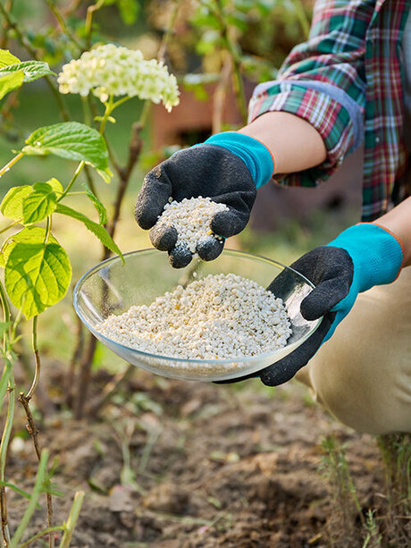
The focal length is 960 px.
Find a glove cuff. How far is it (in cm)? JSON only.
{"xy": [372, 254], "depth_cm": 110.1}
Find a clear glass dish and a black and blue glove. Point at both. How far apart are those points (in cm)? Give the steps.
Clear glass dish: at (163, 279), depth ≈ 114.8 cm
Black and blue glove: at (338, 287), depth ≈ 103.1 cm
Offset in the image plane ≈ 19.3 cm
Depth offset = 114.8 − 103.1 = 11.7 cm
Distance = √(offset in the image plane² + depth offset²) = √(19.3² + 11.7²) = 22.6 cm
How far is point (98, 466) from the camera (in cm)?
137.5
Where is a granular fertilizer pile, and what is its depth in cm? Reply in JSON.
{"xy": [205, 320], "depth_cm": 104.4}
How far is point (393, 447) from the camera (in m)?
1.195
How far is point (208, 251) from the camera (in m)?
0.987
